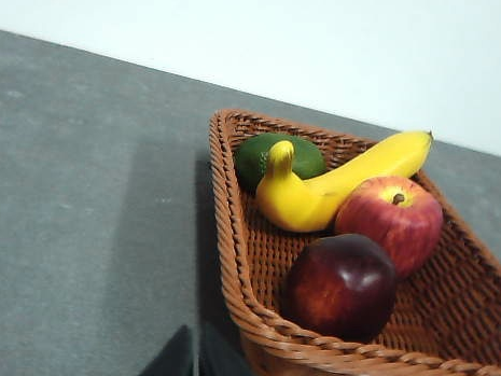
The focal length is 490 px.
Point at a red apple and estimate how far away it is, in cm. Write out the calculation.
Pixel: (391, 218)
Opposite edges: (353, 192), (433, 249)
Size in pixels = sqrt((433 - 353)^2 + (249 - 192)^2) = 98 px
True size: about 6.5 cm
Depth = focal length * true size / size in pixels = 490 * 6.5 / 98 = 32.5 cm
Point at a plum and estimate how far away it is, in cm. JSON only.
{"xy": [341, 287], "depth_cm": 26.8}
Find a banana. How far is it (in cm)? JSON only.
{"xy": [334, 183], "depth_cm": 38.6}
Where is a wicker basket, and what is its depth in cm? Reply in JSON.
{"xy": [275, 339], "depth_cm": 21.6}
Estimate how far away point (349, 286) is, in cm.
26.7
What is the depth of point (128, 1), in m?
0.648
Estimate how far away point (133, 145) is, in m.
0.474
